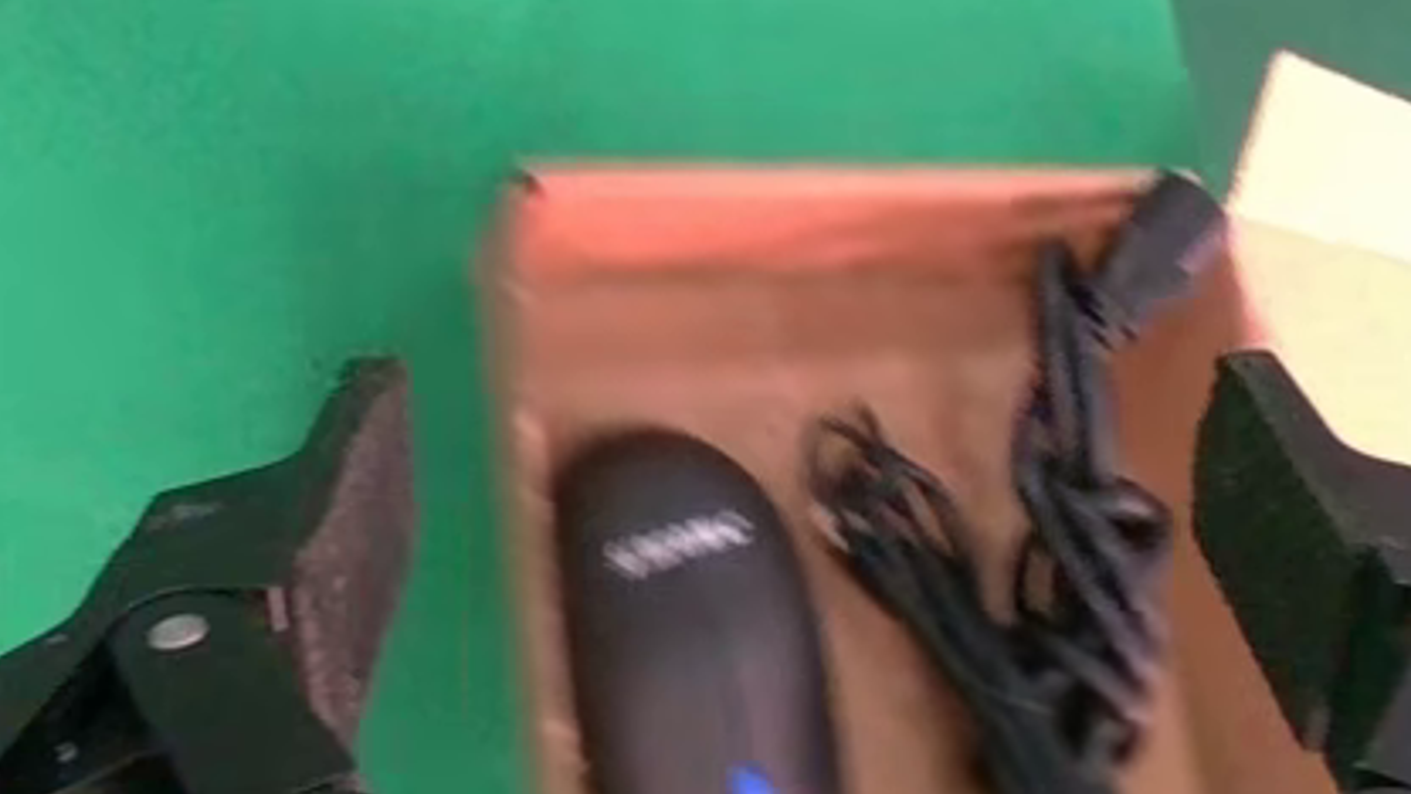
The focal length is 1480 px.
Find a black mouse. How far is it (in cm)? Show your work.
Location: (686, 602)
Endpoints: (574, 696), (821, 654)
Size in pixels = √((821 − 574)² + (696 − 654)²) = 251 px
Physical size ≈ 5.1 cm
Distance = focal length × physical size / size in pixels = 1480 × 5.1 / 251 = 30.1 cm
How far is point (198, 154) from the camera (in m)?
0.33
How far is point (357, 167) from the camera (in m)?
0.34
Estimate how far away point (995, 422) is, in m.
0.37
